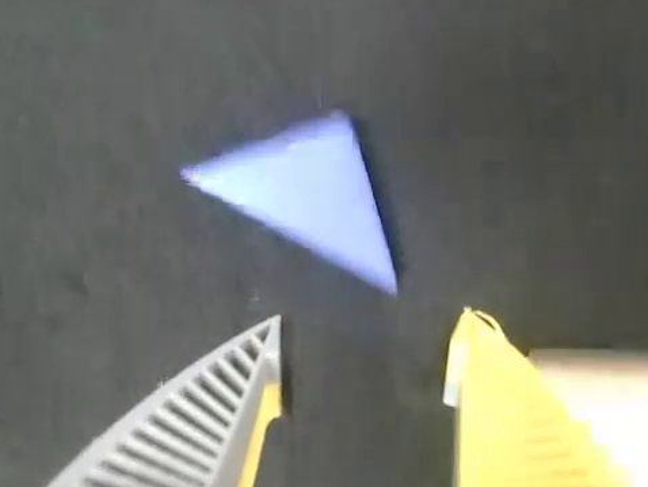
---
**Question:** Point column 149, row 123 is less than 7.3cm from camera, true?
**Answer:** No.

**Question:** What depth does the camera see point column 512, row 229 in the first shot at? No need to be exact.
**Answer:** About 17cm.

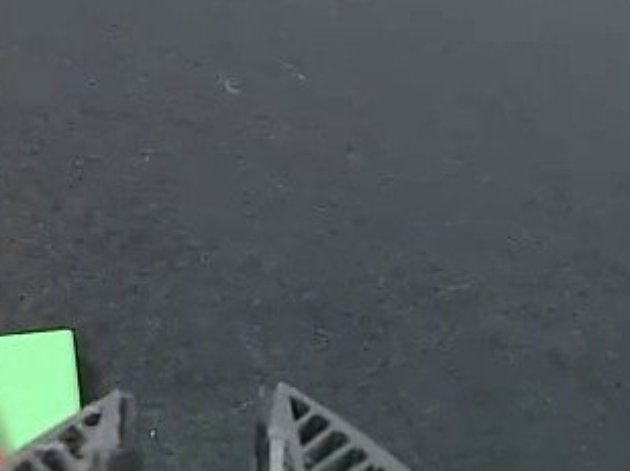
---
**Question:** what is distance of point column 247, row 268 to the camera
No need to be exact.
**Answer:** About 25cm.

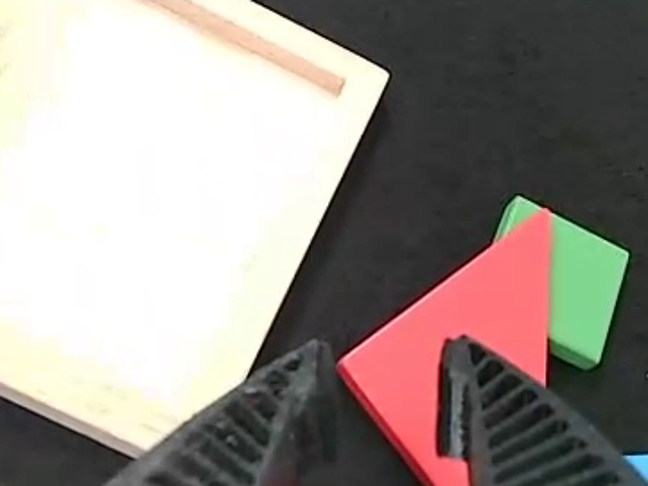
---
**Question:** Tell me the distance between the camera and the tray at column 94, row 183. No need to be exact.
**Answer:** About 19cm.

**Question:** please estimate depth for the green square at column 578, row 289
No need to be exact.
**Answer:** About 19cm.

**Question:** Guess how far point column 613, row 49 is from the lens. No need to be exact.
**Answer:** About 26cm.

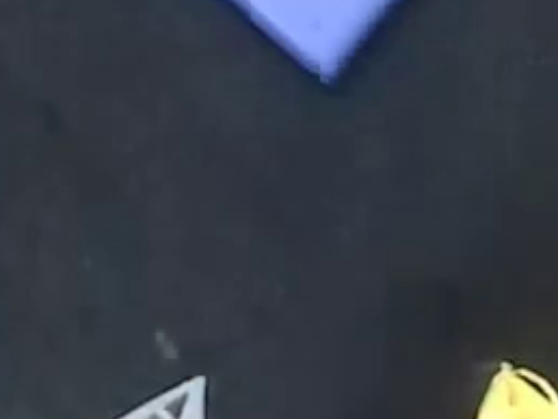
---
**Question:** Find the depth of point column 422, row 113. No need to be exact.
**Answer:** About 19cm.

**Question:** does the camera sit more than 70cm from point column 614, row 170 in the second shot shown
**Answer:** No.

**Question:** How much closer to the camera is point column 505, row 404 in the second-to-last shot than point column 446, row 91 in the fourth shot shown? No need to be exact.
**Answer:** 8cm.

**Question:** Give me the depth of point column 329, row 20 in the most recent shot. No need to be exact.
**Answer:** About 19cm.

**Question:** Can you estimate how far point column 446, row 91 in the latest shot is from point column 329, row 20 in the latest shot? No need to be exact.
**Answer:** About 3cm.

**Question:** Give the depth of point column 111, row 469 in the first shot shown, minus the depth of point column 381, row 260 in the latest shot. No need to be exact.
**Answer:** -10cm.

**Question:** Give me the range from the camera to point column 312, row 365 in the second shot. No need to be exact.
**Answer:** About 23cm.

